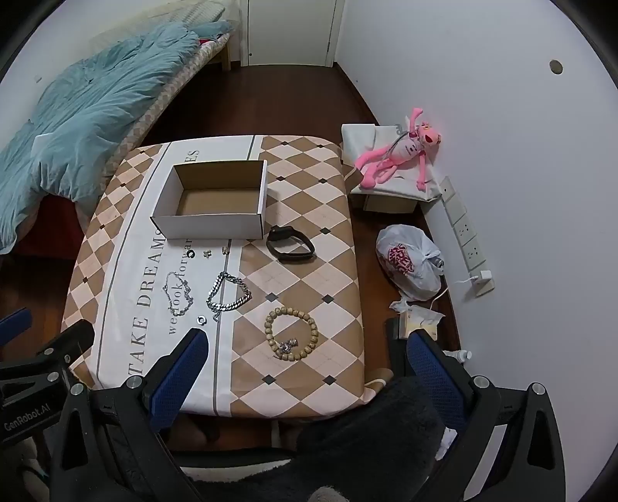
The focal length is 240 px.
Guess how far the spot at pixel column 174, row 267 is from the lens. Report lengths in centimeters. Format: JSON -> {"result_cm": 35.3}
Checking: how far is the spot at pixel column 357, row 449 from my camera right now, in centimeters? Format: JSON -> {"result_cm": 24.6}
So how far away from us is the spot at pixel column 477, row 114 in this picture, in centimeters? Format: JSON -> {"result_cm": 50.1}
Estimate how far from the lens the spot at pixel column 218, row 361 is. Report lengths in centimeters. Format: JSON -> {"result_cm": 30.1}
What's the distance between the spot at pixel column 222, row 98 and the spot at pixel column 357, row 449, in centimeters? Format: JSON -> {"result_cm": 199.6}
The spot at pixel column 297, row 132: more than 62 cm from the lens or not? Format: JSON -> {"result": true}
